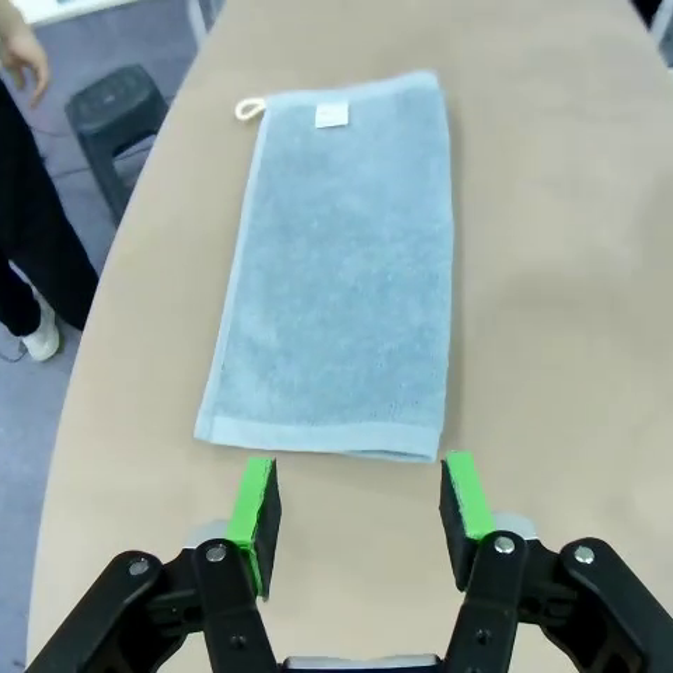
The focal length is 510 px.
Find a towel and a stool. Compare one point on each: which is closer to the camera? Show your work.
Towel: pixel (331, 358), depth: about 36.0 cm
Stool: pixel (119, 111), depth: about 117.1 cm
Depths: 36.0 < 117.1
Closer to the camera: towel
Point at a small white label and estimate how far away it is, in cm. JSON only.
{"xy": [328, 112], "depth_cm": 46.4}
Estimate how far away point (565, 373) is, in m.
0.350
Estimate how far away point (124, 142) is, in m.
1.242
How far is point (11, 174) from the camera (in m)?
0.726
